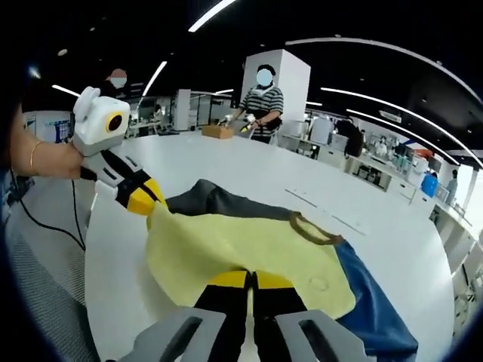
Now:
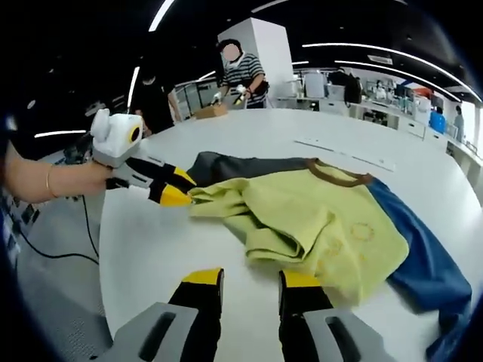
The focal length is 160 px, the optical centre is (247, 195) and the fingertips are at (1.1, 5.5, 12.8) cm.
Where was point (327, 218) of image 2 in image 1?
[292, 267]
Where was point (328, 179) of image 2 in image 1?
[303, 234]
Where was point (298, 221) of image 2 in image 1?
[265, 265]
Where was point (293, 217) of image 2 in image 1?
[262, 261]
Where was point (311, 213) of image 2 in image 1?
[279, 261]
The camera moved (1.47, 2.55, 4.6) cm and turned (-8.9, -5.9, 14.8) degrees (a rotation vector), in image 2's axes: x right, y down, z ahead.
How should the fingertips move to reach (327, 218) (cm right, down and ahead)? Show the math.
In image 1: (292, 267)
Lens distortion: too large to triangulate
Depth ≈ 16.8 cm
Right of the camera ≈ 9.3 cm
Down from the camera ≈ 2.7 cm
Offset = (right, down, depth) - fingertips = (9.3, 2.7, 16.8) - (1.1, 5.5, 12.8) = (8.2, -2.8, 4.0) cm
Between the fingers? no
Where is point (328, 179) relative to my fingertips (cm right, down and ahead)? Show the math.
In image 1: (303, 234)
Lens distortion: too large to triangulate
Depth ≈ 26.2 cm
Right of the camera ≈ 14.6 cm
Down from the camera ≈ -2.9 cm
Offset = (right, down, depth) - fingertips = (14.6, -2.9, 26.2) - (1.1, 5.5, 12.8) = (13.5, -8.4, 13.4) cm
Between the fingers? no
